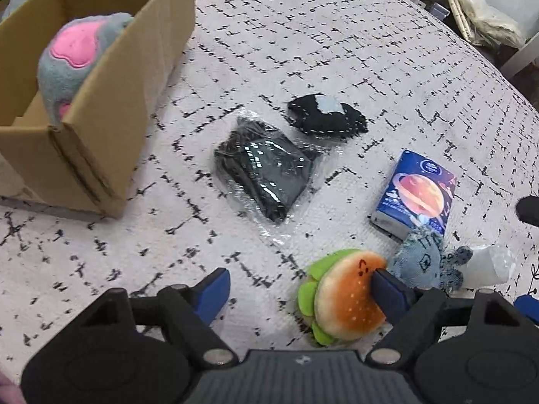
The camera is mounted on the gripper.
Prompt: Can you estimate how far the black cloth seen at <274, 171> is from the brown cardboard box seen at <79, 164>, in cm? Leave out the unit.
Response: 11.3

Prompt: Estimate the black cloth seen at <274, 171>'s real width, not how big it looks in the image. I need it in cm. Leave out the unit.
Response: 6.0

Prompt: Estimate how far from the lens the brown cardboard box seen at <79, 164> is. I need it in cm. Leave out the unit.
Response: 9.7

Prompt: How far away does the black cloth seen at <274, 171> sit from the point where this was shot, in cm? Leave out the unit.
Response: 17.6

